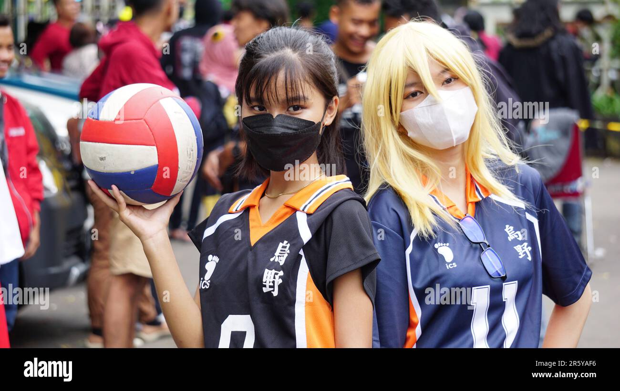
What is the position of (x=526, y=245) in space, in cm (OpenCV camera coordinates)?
(73, 17, 266)

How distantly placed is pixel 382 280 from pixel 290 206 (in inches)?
14.9

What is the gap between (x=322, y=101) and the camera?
2535 millimetres

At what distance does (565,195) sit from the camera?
6992mm

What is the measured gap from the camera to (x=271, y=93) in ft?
7.97

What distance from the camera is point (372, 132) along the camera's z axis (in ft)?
9.12

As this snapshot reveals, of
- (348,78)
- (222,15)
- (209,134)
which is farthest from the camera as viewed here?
(222,15)

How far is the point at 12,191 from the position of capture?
14.6 ft

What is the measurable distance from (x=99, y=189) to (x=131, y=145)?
0.17 meters

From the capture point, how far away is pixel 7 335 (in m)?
2.94

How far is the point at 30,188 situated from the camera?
472 centimetres

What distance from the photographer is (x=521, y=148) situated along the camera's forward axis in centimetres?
429

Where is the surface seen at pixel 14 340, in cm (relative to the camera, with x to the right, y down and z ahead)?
(-218, 107, 582)

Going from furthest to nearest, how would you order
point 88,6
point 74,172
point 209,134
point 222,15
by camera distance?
point 88,6, point 222,15, point 209,134, point 74,172

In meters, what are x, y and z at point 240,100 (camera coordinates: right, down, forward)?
(-0.23, -0.31, 2.58)

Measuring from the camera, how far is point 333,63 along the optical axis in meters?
2.63

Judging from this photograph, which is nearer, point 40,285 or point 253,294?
point 253,294

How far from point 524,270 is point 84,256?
4200 millimetres

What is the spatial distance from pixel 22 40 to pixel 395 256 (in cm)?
1461

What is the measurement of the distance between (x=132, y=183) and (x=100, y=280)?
3.19 m

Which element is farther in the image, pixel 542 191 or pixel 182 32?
pixel 182 32

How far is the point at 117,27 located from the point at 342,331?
3.57 metres
